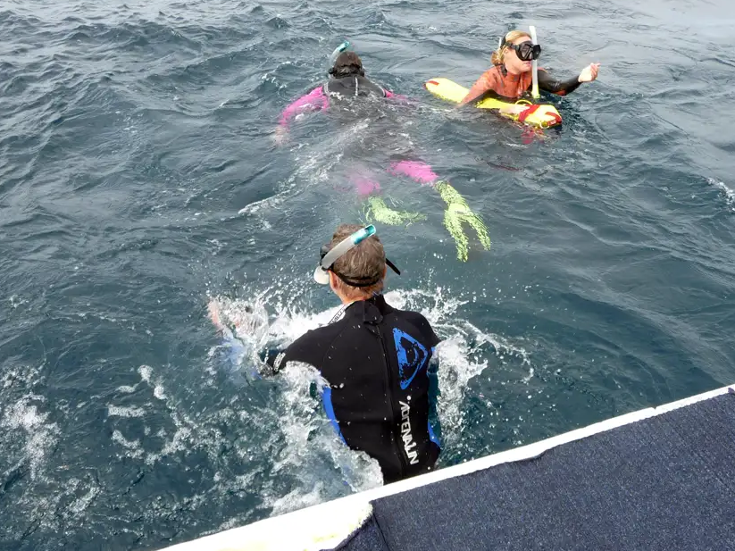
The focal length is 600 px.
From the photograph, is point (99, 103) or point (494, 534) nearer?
point (494, 534)

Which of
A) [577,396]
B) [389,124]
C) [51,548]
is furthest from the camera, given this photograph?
[389,124]

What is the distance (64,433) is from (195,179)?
3.19 m

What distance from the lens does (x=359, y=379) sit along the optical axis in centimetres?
289

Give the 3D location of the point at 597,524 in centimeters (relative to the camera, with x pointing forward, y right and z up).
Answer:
(200, 77, -83)

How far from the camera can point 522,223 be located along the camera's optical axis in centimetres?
550

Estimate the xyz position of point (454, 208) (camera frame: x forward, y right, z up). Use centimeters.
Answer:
(560, 81, 63)

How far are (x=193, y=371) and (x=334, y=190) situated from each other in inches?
98.2

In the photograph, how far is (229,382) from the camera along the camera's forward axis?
13.0ft

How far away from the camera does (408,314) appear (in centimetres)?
302

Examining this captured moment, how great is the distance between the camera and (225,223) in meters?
5.59

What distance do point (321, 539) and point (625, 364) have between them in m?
2.82

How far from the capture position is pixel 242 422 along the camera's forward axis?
373 centimetres

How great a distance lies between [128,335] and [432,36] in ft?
26.6

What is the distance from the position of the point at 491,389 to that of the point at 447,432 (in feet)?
1.47

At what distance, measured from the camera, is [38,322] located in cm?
457

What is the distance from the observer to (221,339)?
4304mm

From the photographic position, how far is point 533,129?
6.90 metres

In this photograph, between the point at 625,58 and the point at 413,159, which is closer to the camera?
the point at 413,159

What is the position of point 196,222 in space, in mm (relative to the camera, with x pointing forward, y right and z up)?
(5600, -1554, 485)

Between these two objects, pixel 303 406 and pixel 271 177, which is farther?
pixel 271 177

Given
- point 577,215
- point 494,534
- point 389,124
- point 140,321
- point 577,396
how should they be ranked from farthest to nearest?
point 389,124 → point 577,215 → point 140,321 → point 577,396 → point 494,534

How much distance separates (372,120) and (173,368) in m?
3.94
